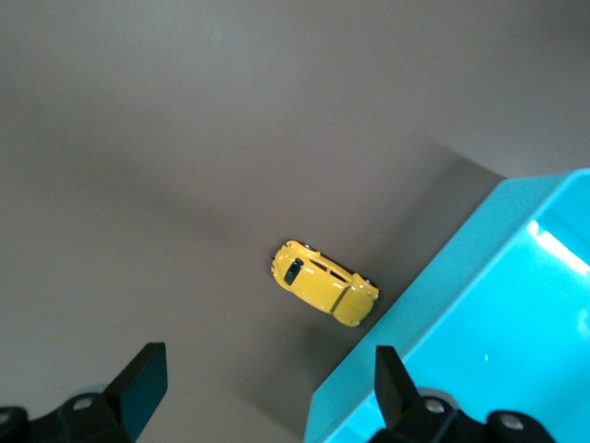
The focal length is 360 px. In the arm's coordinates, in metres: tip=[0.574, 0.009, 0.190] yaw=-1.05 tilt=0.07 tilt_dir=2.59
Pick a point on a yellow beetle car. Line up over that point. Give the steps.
Yellow beetle car: pixel (301, 269)
Spot straight below the gripper: (294, 262)
Offset right in the picture ≈ 0.007 m
Offset up in the picture ≈ -0.006 m
Picture right, in the arm's axes = (cos(yaw), sin(yaw)) = (cos(-1.05), sin(-1.05)) = (0.498, -0.867)
Picture up, in the arm's axes = (-sin(yaw), cos(yaw)) = (0.867, 0.498)
Move = offset right · picture right + offset up · picture up = 0.007 · (0.498, -0.867) + (-0.006) · (0.867, 0.498) = (-0.002, -0.009) m
New position = tip + move = (0.574, 0.009) + (-0.002, -0.009) = (0.572, 0.000) m
Length of the move = √((-0.002)² + (-0.009)²) = 0.009 m
Lined up before moving (within 0.02 m)? 0.009 < 0.02, so yes
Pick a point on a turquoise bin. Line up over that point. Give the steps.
Turquoise bin: pixel (489, 329)
Spot straight below the gripper: (294, 262)
Offset right in the picture ≈ 0.192 m
Offset up in the picture ≈ -0.077 m
Picture right, in the arm's axes = (cos(yaw), sin(yaw)) = (cos(-1.05), sin(-1.05)) = (0.498, -0.867)
Picture up, in the arm's axes = (-sin(yaw), cos(yaw)) = (0.867, 0.498)
Move = offset right · picture right + offset up · picture up = 0.192 · (0.498, -0.867) + (-0.077) · (0.867, 0.498) = (0.029, -0.205) m
New position = tip + move = (0.574, 0.009) + (0.029, -0.205) = (0.603, -0.196) m
Length of the move = √(0.029² + (-0.205)²) = 0.207 m
Lined up before moving (within 0.02 m)? 0.207 ≥ 0.02, so no
